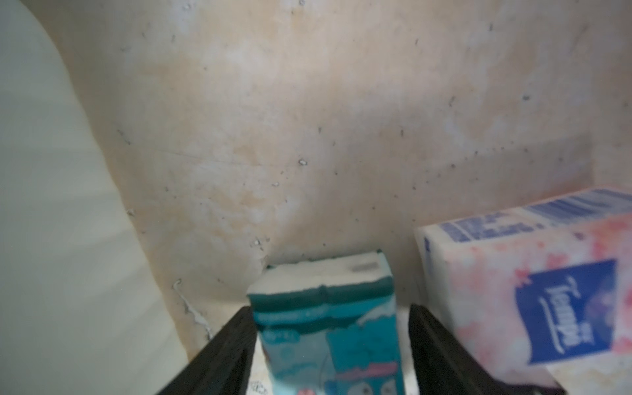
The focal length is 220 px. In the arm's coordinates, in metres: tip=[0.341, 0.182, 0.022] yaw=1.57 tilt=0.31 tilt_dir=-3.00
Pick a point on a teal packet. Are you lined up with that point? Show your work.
Teal packet: at (324, 321)
Going straight down, the gripper lands at: (324, 319)
Gap right in the image ≈ 0.001 m
Gap up in the image ≈ 0.013 m
Image right, in the arm's axes = (cos(yaw), sin(yaw)) = (cos(1.57), sin(1.57)) = (0.001, 1.000)
Image up, in the arm's axes = (-sin(yaw), cos(yaw)) = (-1.000, 0.001)
Move = gap right × image right + gap up × image up = 0.001 × (0.001, 1.000) + 0.013 × (-1.000, 0.001) = (-0.013, 0.001) m
Goal = tip + move = (0.341, 0.182) + (-0.013, 0.001) = (0.328, 0.183) m
Length of the move = √((-0.013)² + 0.001²) = 0.013 m
Lined up (within 0.02 m)? 0.013 < 0.02, so yes
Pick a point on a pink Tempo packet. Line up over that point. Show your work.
Pink Tempo packet: at (529, 291)
Going straight down, the gripper lands at: (324, 319)
Gap right in the image ≈ 0.067 m
Gap up in the image ≈ 0.025 m
Image right, in the arm's axes = (cos(yaw), sin(yaw)) = (cos(1.57), sin(1.57)) = (0.001, 1.000)
Image up, in the arm's axes = (-sin(yaw), cos(yaw)) = (-1.000, 0.001)
Move = gap right × image right + gap up × image up = 0.067 × (0.001, 1.000) + 0.025 × (-1.000, 0.001) = (-0.025, 0.067) m
Goal = tip + move = (0.341, 0.182) + (-0.025, 0.067) = (0.316, 0.249) m
Length of the move = √((-0.025)² + 0.067²) = 0.072 m
Lined up before moving (within 0.02 m)? 0.072 ≥ 0.02, so no
